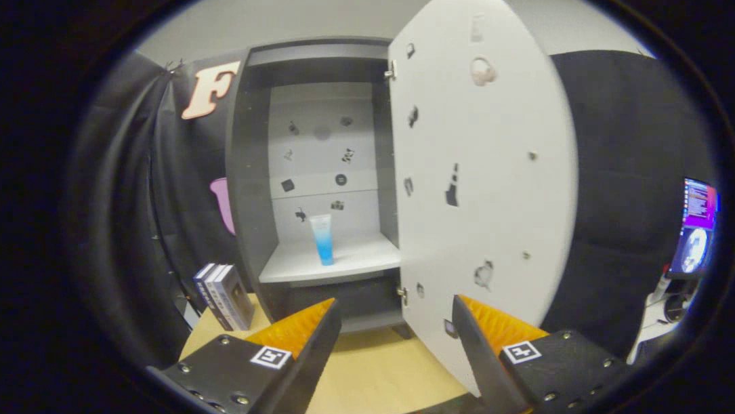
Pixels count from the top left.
(1) Find the depth of the point at (359,215).
[A] 47.7 centimetres [B] 30.7 centimetres [C] 74.2 centimetres
Solution: [C] 74.2 centimetres
(2) I'd like to know which is nearer the camera: the cabinet located at (318,165) or the pale wooden table located at (372,375).
[A] the cabinet [B] the pale wooden table
Solution: [B] the pale wooden table
(3) Depth estimate for the blue tube located at (322,238), please.
[A] 28.1 centimetres [B] 47.4 centimetres
Solution: [B] 47.4 centimetres
(4) For the point at (345,361) and the point at (444,346), whose distance to the camera is larger?
[A] the point at (444,346) [B] the point at (345,361)
Solution: [B] the point at (345,361)
